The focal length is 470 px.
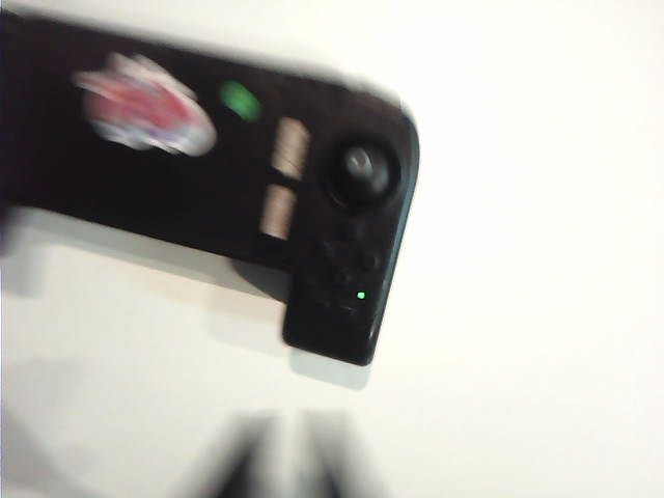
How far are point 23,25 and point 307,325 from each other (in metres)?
0.172

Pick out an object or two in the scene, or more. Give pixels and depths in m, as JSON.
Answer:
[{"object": "remote control", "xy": [209, 167], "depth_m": 0.193}]

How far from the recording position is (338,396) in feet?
0.782

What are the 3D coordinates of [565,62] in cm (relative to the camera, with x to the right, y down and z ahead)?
(9.3, -7.5, 19.3)

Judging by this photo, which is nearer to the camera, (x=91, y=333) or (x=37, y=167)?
(x=37, y=167)

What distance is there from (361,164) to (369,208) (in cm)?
1.6

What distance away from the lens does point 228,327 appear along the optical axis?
9.48 inches

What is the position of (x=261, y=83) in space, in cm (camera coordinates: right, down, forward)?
(-3.0, -6.5, 18.6)

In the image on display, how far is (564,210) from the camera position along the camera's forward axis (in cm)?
20.5

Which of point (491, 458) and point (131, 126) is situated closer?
point (131, 126)

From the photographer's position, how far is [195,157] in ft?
0.635

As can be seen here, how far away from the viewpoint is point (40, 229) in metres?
0.245

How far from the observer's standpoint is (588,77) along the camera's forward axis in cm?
19.3

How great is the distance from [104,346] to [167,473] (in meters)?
0.079

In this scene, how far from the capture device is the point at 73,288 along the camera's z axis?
0.250 metres

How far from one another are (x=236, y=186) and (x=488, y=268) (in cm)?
11.7

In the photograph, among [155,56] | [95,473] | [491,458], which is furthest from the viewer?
[491,458]

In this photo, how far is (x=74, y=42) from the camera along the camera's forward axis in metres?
0.193
